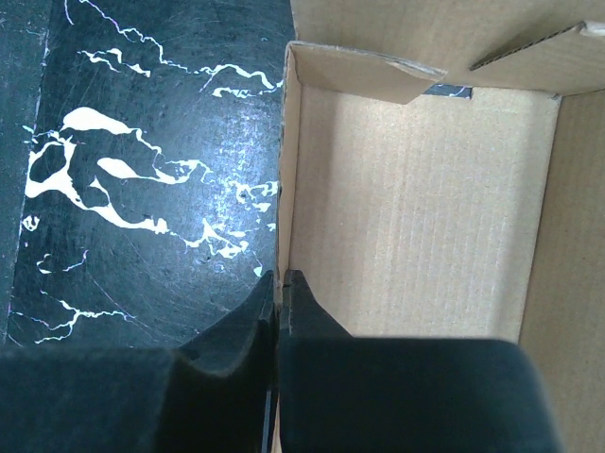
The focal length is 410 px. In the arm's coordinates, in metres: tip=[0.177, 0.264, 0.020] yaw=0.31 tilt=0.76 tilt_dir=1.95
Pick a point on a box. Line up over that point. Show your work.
Box: at (492, 212)
Going straight down, the gripper lands at: (281, 276)
Gap right in the picture ≈ 0.075 m
Gap up in the picture ≈ 0.024 m
Picture right, in the arm's axes = (cos(yaw), sin(yaw)) = (cos(0.31), sin(0.31)) = (0.952, 0.305)
Picture up, in the arm's axes = (-sin(yaw), cos(yaw)) = (-0.305, 0.952)
Move = gap right * picture right + gap up * picture up = 0.075 * (0.952, 0.305) + 0.024 * (-0.305, 0.952) = (0.064, 0.046) m
New position = tip + move = (0.177, 0.264) + (0.064, 0.046) = (0.241, 0.310) m
Distance to move = sqrt(0.064^2 + 0.046^2) = 0.079 m
Lined up already (within 0.02 m)? 0.079 >= 0.02, so no
